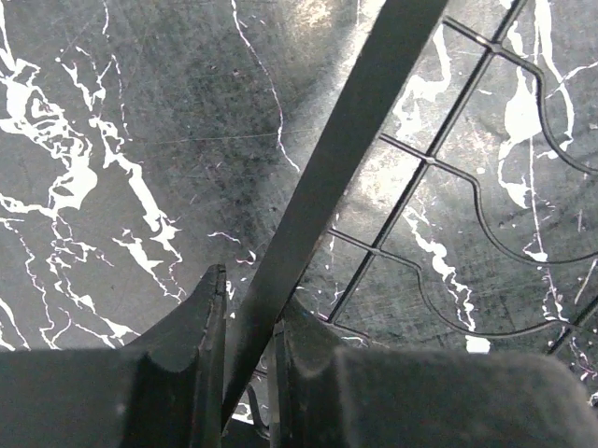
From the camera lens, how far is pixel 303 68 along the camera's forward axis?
143 mm

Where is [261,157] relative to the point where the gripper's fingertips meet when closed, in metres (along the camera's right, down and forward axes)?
(0.005, -0.045, 0.007)

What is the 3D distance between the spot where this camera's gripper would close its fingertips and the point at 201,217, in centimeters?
3.3

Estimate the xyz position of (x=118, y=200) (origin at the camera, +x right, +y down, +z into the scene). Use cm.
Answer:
(-7.3, -1.0, 15.6)

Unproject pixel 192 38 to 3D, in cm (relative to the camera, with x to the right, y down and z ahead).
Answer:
(-3.7, -6.4, 13.6)

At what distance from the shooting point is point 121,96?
0.141 m

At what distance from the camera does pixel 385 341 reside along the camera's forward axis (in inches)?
7.70

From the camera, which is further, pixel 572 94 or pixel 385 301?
pixel 385 301

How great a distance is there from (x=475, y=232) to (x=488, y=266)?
0.018 meters

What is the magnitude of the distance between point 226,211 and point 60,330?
10.2 centimetres

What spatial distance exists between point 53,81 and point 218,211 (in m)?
0.077

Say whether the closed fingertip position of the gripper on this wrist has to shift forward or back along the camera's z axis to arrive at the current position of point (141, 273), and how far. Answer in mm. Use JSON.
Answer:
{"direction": "forward", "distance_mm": 23}

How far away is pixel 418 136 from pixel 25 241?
0.166 metres

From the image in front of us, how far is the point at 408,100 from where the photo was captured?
0.151 m

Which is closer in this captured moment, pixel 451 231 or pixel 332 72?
pixel 332 72

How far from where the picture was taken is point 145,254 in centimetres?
16.7

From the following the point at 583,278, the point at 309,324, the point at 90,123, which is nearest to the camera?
the point at 309,324

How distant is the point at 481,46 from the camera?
14.6 centimetres

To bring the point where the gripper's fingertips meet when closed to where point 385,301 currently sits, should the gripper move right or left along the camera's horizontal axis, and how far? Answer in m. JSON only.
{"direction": "right", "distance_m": 0.058}

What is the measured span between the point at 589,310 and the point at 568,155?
0.256 feet

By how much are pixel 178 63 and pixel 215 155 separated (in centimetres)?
3.5

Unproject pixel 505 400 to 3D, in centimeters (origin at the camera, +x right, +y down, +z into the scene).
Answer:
(1.6, 1.4, 3.3)

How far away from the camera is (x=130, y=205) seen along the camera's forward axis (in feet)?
0.517

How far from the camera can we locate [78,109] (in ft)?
0.463

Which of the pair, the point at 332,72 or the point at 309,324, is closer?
the point at 309,324

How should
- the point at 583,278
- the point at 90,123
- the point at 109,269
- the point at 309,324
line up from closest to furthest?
the point at 309,324
the point at 90,123
the point at 109,269
the point at 583,278

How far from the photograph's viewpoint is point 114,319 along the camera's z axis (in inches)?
7.05
